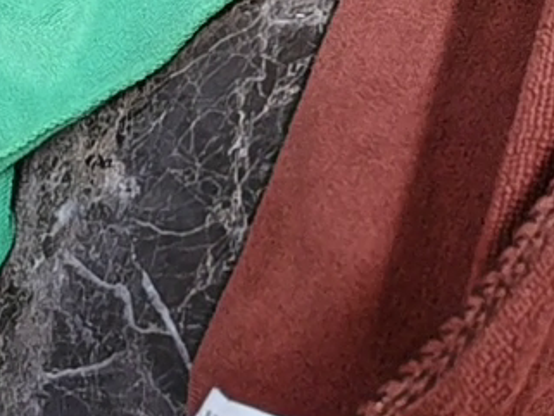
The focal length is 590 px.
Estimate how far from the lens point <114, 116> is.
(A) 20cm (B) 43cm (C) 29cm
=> A
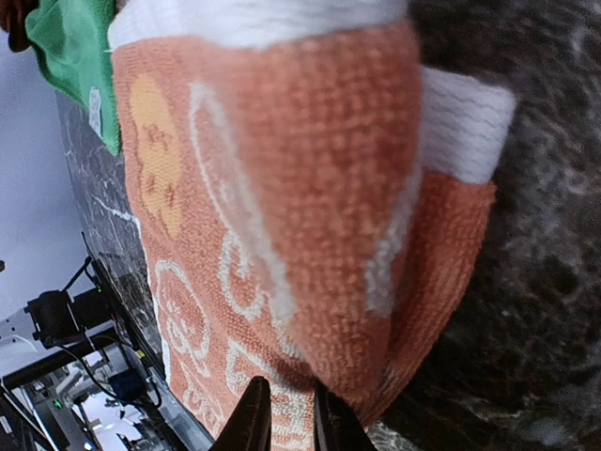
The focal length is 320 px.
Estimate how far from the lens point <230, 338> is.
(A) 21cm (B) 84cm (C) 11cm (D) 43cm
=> C
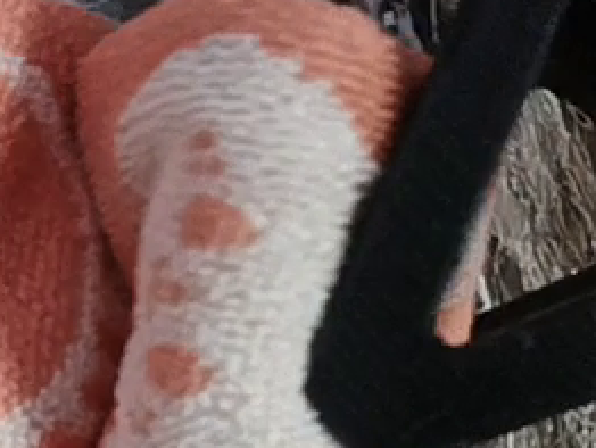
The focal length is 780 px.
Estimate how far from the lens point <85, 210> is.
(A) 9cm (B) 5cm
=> A
